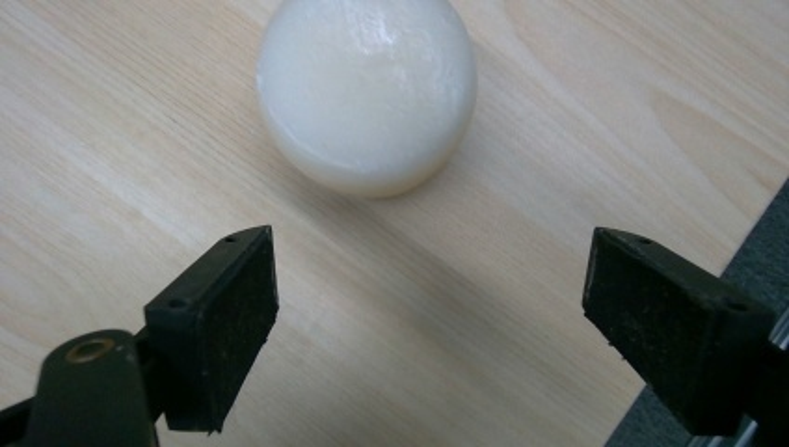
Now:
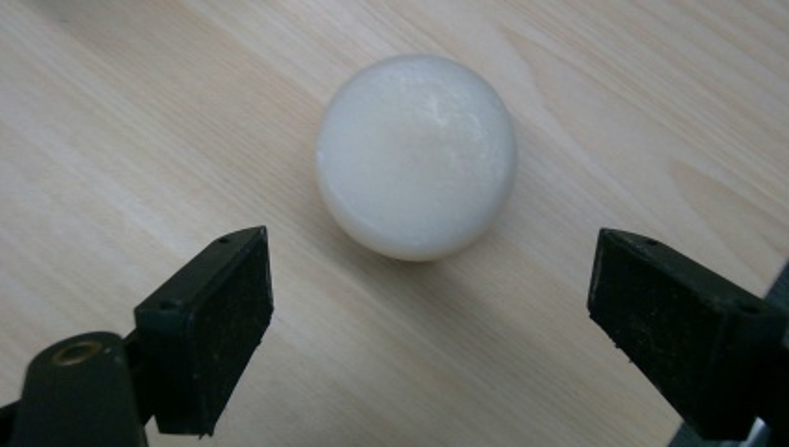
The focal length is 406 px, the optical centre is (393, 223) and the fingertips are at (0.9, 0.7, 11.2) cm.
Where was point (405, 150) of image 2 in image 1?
[350, 71]
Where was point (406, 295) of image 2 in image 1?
[368, 238]
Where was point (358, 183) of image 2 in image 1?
[299, 107]
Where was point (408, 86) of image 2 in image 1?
[353, 1]
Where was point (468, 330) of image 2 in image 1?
[441, 280]
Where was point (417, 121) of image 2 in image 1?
[363, 39]
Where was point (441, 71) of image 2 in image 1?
out of view
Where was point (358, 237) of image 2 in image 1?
[303, 168]
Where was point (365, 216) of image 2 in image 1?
[308, 143]
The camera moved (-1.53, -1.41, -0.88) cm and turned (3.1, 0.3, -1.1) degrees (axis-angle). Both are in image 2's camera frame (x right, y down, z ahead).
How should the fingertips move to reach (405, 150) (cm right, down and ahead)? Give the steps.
Same point in image 1: (350, 71)
Lens distortion: small
With the camera's turn undone = (350, 71) rotated by (-3.1, -0.3, 1.1) degrees = (351, 95)
Parallax in y = 95 - 150 = -55 px
Pixels from centre = 95 - 223 = -128 px
Depth = (focal length × move down - pixels from centre × move ahead) / parallax = (406 × (-1.41) - (-128) × (-0.88)) / (-55) = (-572.46 - 112.64) / (-55) = -685.1 / (-55) = 12.5 cm
Right of the camera = (x - centre x) × depth / focal length = (405 - 393) × 12.5 / 406 = 0.4 cm
Down from the camera = (y - centre y) × depth / focal length = (150 - 223) × 12.5 / 406 = -2.2 cm
From the fingertips = (right, down, depth) - fingertips = (0.4, -2.2, 12.5) - (0.9, 0.7, 11.2) = (-0.5, -2.9, 1.3) cm
Would closing now pinch that exact spot? no
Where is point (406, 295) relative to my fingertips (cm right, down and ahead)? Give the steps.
Same point in image 1: (368, 238)
Lens distortion: small
With the camera's turn undone = (368, 238) rotated by (-3.1, -0.3, 1.1) degrees = (365, 260)
Parallax in x = 365 - 406 = -41 px
Pixels from centre = 365 - 393 = -28 px
Depth = (focal length × move right - pixels from centre × move ahead) / parallax = (406 × (-1.53) - (-28) × (-0.88)) / (-41) = (-621.18 - 24.64) / (-41) = -645.82 / (-41) = 15.8 cm
Right of the camera = (x - centre x) × depth / focal length = (406 - 393) × 15.8 / 406 = 0.5 cm
Down from the camera = (y - centre y) × depth / focal length = (295 - 223) × 15.8 / 406 = 2.8 cm
From the fingertips = (right, down, depth) - fingertips = (0.5, 2.8, 15.8) - (0.9, 0.7, 11.2) = (-0.4, 2.1, 4.6) cm
Would closing now pinch that exact spot? no
